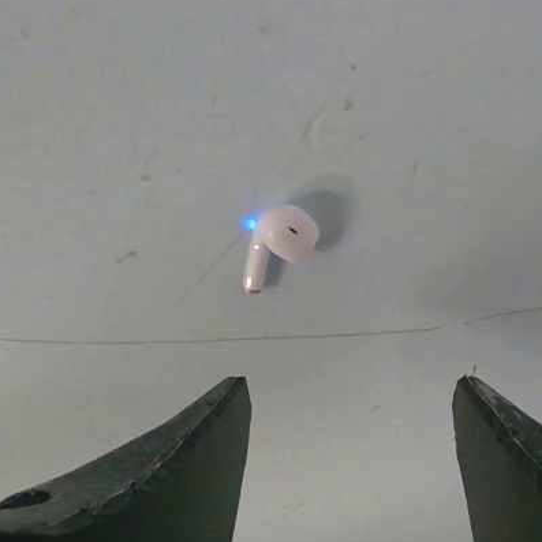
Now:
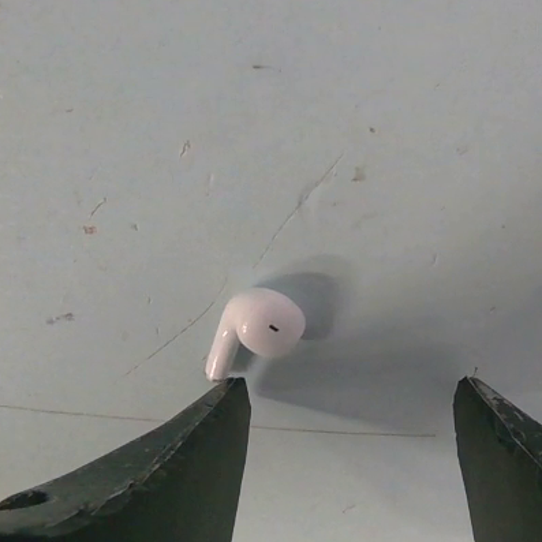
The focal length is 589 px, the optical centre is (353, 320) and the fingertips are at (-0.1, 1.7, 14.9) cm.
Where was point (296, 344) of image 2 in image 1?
[315, 251]
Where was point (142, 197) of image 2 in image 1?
[184, 145]
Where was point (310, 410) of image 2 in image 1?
[334, 313]
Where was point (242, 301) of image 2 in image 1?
[267, 215]
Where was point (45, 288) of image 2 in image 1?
[113, 232]
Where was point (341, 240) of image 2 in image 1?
[341, 160]
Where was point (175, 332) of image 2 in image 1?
[217, 256]
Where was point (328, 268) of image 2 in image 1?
[333, 183]
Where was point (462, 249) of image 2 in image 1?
[437, 154]
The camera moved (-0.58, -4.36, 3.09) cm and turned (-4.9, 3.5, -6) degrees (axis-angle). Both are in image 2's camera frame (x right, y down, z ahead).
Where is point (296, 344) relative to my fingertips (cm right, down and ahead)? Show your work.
In image 1: (315, 251)
Lens distortion: small
Corrected for the turn = (315, 251) rotated by (4.9, -3.5, 6) degrees = (288, 193)
Disparity in y = 193 − 344 = -151 px
Pixels from centre = 193 − 320 = -127 px
Depth = (focal length × move down − pixels from centre × move ahead) / disparity = (589 × (-4.36) − (-127) × 3.09) / (-151) = (-2568.04 − (-392.43)) / (-151) = -2175.61 / (-151) = 14.4 cm
Right of the camera = (x − centre x) × depth / focal length = (296 − 353) × 14.4 / 589 = -1.4 cm
Down from the camera = (y − centre y) × depth / focal length = (344 − 320) × 14.4 / 589 = 0.6 cm
Offset = (right, down, depth) − fingertips = (-1.4, 0.6, 14.4) − (-0.1, 1.7, 14.9) = (-1.3, -1.1, -0.5) cm
If I closed now, would that point be between the fingertips? maybe
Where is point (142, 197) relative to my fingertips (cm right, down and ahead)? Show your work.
In image 1: (184, 145)
Lens distortion: small
Corrected for the turn = (184, 145) rotated by (4.9, -3.5, 6) degrees = (161, 65)
Disparity in y = 65 − 197 = -132 px
Pixels from centre = 65 − 320 = -255 px
Depth = (focal length × move down − pixels from centre × move ahead) / disparity = (589 × (-4.36) − (-255) × 3.09) / (-132) = (-2568.04 − (-787.95)) / (-132) = -1780.09 / (-132) = 13.5 cm
Right of the camera = (x − centre x) × depth / focal length = (142 − 353) × 13.5 / 589 = -4.8 cm
Down from the camera = (y − centre y) × depth / focal length = (197 − 320) × 13.5 / 589 = -2.8 cm
Offset = (right, down, depth) − fingertips = (-4.8, -2.8, 13.5) − (-0.1, 1.7, 14.9) = (-4.7, -4.5, -1.4) cm
If I closed now, would that point be between the fingertips? no
